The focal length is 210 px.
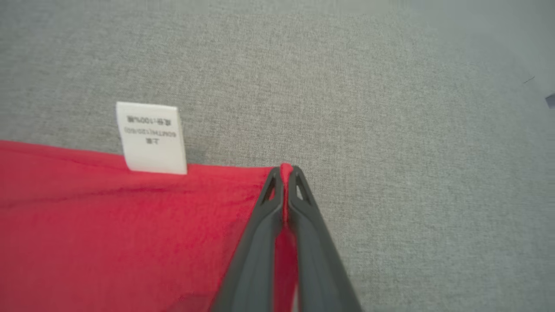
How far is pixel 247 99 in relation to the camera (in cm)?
14.3

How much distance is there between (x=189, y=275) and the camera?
4.03 inches

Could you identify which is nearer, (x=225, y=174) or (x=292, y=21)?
(x=225, y=174)

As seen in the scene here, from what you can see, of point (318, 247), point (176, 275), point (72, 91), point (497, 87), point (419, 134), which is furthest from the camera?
point (497, 87)

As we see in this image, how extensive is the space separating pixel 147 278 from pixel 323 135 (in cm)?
12.5

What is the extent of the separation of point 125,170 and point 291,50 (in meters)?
0.140

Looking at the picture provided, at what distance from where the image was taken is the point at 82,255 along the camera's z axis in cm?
9.7

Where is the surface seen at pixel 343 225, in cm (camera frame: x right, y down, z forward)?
(4.0, 4.2, 12.8)

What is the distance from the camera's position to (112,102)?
126 mm

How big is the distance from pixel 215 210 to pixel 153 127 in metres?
0.051

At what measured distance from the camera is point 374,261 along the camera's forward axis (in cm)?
12.5

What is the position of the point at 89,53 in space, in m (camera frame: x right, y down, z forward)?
(-0.122, -0.066, 0.135)

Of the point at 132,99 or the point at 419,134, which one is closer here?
the point at 132,99

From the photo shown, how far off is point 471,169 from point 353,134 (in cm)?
10.0

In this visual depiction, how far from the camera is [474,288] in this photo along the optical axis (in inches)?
5.16

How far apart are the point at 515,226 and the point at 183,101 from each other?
25.6cm

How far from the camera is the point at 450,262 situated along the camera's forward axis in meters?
0.133

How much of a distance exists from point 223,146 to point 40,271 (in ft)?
0.341

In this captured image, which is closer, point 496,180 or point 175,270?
point 175,270

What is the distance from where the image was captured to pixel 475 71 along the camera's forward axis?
0.208 metres

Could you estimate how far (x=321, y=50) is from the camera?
0.567ft

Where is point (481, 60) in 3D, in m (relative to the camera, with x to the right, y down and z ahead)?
(0.220, -0.102, 0.219)

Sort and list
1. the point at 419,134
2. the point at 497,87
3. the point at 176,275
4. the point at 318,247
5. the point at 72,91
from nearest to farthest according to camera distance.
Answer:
the point at 318,247 < the point at 176,275 < the point at 72,91 < the point at 419,134 < the point at 497,87
